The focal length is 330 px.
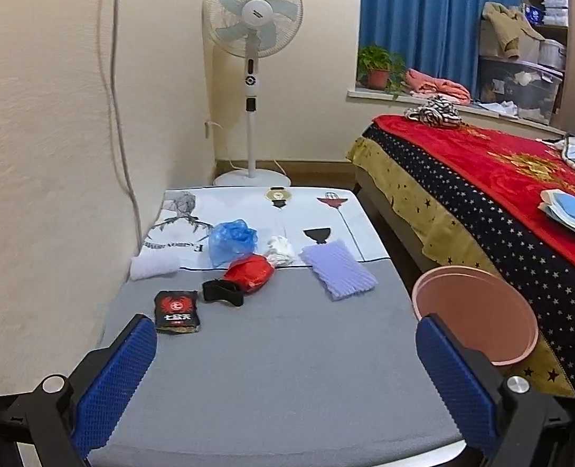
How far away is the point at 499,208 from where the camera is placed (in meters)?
0.57

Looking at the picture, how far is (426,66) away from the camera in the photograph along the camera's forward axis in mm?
2139

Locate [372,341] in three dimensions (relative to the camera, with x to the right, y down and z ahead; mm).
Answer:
(117, 149, 421)

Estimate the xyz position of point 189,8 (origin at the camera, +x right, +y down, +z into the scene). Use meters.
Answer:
(-0.333, -0.759, 0.873)

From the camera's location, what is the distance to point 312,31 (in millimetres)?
1481

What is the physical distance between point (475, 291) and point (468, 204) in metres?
0.21

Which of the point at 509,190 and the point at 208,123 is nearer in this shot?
the point at 509,190

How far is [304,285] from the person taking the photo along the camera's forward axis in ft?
1.73

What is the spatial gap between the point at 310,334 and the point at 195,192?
504mm

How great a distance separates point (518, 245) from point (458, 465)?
0.47 m

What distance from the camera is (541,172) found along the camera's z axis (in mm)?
758

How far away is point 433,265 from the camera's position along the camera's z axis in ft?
2.69

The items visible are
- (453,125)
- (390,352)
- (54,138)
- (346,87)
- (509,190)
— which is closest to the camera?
(54,138)

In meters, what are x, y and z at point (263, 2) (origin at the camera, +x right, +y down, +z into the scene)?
(-0.101, -0.941, 1.085)

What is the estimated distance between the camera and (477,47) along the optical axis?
2040mm

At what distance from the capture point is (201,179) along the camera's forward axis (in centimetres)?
134.2

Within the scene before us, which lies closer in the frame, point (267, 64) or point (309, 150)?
point (267, 64)

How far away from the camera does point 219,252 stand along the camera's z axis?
52.4 cm

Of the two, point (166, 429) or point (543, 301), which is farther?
point (543, 301)

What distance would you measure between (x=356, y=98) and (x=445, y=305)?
142.5 centimetres

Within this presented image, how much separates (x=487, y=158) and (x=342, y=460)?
2.808 ft

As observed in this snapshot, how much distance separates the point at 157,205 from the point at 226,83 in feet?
3.69

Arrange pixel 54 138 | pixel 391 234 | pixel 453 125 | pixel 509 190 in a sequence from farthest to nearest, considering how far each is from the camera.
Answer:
pixel 391 234, pixel 453 125, pixel 509 190, pixel 54 138
